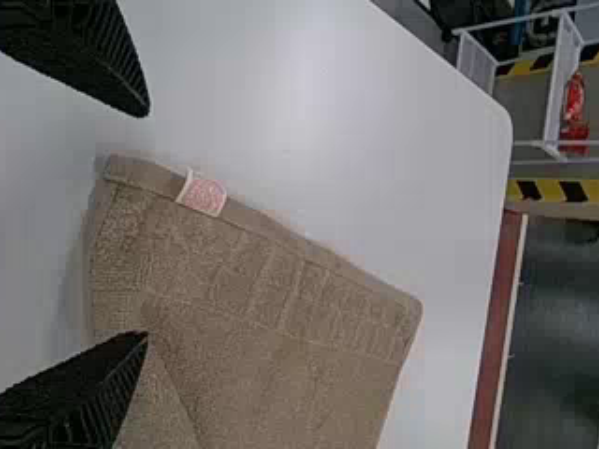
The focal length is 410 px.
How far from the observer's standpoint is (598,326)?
14.633 ft

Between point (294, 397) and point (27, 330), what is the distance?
19.4 cm

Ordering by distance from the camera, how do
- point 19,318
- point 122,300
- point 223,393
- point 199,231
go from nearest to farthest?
point 19,318 < point 122,300 < point 199,231 < point 223,393

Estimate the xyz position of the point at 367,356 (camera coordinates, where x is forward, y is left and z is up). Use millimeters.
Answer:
(371, -63, -121)

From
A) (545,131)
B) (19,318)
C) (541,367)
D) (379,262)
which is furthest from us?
(541,367)

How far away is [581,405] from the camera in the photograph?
426.9 centimetres

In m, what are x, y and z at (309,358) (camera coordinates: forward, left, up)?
(0.323, -0.009, -0.107)

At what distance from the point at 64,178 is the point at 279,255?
0.144 metres

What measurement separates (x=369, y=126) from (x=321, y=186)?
0.249ft

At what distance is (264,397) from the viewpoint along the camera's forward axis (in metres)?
0.297

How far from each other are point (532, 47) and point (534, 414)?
2.858m

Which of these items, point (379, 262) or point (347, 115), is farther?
point (379, 262)

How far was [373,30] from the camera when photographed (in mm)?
337

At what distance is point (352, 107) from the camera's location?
329mm

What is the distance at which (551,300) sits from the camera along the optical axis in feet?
10.794

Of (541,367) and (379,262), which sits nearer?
(379,262)

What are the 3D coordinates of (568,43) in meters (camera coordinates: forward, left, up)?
(1.610, -1.105, 0.743)

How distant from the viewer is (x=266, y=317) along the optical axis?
0.953 ft

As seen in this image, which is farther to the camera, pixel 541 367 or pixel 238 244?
pixel 541 367

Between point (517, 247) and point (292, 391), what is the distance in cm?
280.6

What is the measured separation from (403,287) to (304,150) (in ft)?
0.603

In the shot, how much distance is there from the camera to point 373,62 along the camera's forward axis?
0.340m

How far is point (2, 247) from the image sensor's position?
0.187 meters
